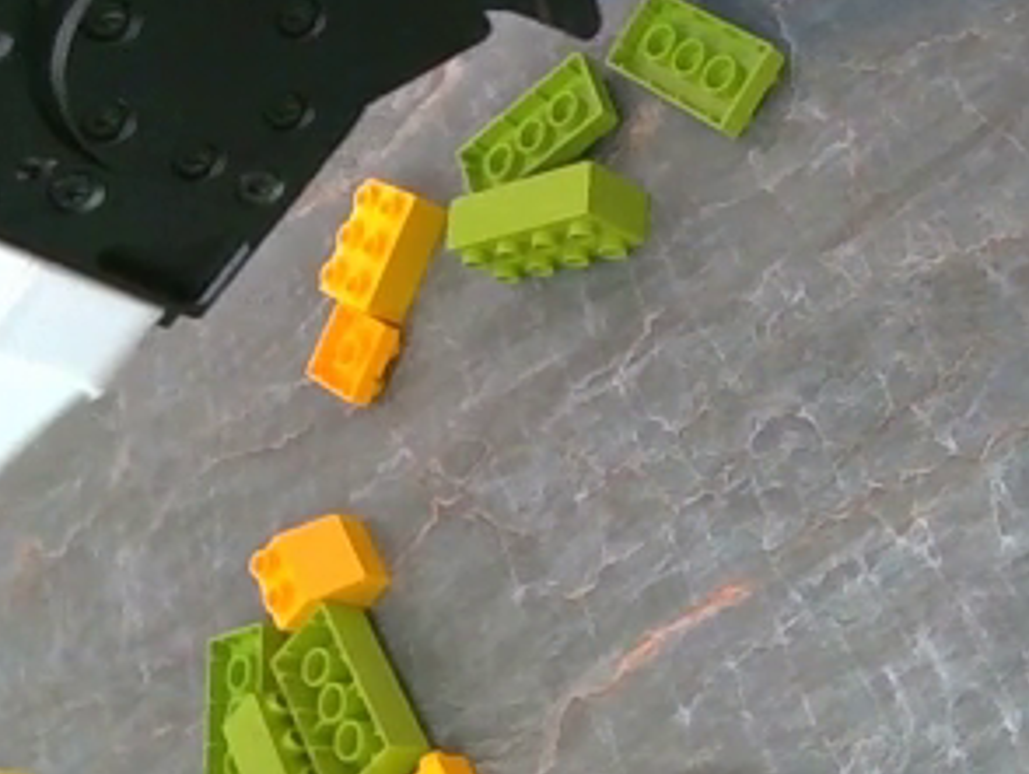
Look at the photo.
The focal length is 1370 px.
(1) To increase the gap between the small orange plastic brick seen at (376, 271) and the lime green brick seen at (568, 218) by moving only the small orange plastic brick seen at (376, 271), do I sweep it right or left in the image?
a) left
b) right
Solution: a) left
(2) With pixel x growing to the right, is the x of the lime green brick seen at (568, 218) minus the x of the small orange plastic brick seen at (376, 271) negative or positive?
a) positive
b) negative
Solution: a) positive
